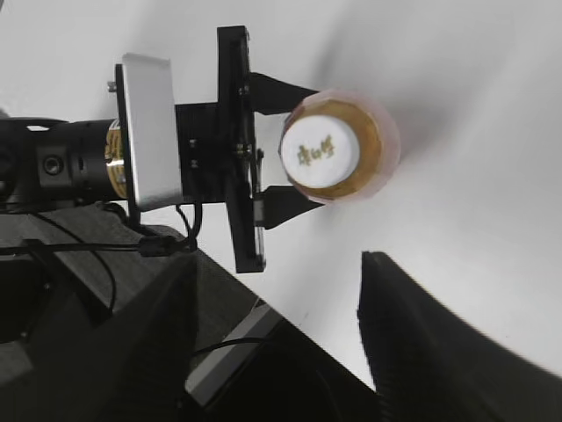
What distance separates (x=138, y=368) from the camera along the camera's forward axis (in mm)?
75

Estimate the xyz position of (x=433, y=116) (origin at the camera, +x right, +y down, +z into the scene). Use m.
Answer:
(0.129, -0.067, 0.371)

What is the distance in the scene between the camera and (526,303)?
317 millimetres

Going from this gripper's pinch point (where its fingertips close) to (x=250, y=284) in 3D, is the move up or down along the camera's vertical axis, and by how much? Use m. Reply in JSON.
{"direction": "down", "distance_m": 0.065}

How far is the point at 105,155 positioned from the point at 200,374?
0.48 metres

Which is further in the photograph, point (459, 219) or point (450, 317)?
point (459, 219)

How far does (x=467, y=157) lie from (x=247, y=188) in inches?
7.41

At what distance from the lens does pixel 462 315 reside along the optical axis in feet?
1.11

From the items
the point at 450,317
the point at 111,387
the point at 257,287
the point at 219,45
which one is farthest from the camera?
the point at 257,287

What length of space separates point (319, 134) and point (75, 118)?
0.51 metres

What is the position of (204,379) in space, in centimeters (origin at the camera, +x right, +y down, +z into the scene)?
(-11.3, 26.4, 62.1)

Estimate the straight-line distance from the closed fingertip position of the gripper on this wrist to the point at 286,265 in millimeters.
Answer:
300

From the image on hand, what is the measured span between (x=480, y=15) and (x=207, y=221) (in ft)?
1.05

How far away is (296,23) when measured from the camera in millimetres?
449

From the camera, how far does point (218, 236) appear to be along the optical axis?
45.6 cm

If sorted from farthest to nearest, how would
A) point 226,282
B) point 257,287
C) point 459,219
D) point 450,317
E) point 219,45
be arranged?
1. point 226,282
2. point 257,287
3. point 459,219
4. point 219,45
5. point 450,317

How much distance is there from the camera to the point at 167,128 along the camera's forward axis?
200mm

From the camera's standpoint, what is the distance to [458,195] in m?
0.35

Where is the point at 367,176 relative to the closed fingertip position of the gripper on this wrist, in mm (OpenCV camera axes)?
(44, -35, 96)

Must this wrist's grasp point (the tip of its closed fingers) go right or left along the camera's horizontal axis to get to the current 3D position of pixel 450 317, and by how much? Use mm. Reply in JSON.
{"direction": "right", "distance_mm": 34}

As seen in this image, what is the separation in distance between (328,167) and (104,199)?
153 mm

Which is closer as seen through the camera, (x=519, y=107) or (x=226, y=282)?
(x=519, y=107)

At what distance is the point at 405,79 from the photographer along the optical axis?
0.39 metres

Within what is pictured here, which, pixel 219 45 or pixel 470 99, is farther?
pixel 470 99

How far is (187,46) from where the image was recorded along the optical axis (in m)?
0.51

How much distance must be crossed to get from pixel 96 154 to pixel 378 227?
0.775ft

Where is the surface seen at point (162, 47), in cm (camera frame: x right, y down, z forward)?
(-14.8, -18.0, 53.2)
